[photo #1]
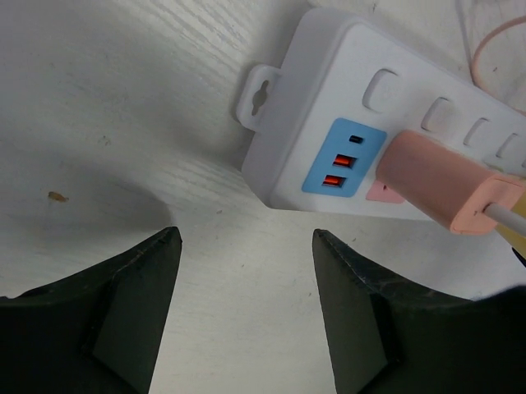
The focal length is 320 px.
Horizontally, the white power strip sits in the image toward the right.
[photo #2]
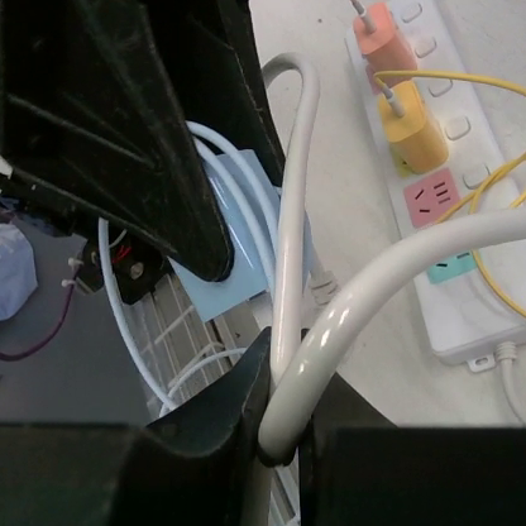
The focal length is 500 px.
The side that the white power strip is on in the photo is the right.
